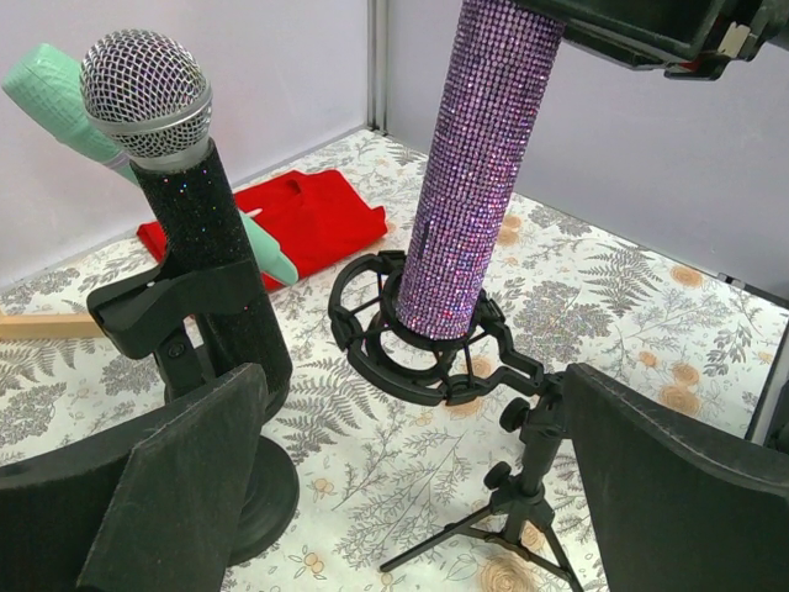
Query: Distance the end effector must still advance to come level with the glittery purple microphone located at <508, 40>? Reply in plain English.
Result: Along the gripper's pointing direction, the glittery purple microphone located at <508, 40> lies ahead of the fingertips by 11.0 centimetres.
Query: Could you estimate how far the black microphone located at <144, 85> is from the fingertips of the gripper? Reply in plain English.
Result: The straight-line distance between the gripper tips and the black microphone located at <144, 85> is 16.2 centimetres.
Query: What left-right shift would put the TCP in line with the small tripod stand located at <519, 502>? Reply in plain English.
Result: To line the gripper up with the small tripod stand located at <519, 502>, it needs to move 6.3 centimetres to the right.
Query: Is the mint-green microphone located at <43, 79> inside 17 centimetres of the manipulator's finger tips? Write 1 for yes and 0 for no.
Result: 0
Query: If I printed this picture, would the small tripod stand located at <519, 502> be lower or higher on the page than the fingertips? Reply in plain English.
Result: In the picture, the small tripod stand located at <519, 502> appears lower than the fingertips.
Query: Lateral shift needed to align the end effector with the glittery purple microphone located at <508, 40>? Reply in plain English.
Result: In the left-right direction, the glittery purple microphone located at <508, 40> is displaced from the claw by 3.2 centimetres to the right.
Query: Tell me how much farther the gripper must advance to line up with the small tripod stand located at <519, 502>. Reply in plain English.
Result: Ignoring sideways offset, the small tripod stand located at <519, 502> is ahead of the fingertips along the gripper's axis by 3.9 centimetres.
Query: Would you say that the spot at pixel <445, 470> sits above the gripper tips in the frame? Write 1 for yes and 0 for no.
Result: 0.
